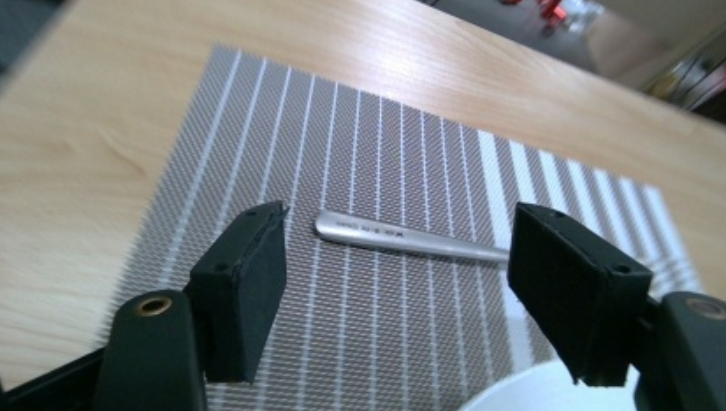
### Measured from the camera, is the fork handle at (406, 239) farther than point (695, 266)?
No.

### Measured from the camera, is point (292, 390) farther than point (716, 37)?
No.

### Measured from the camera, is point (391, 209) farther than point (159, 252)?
Yes.

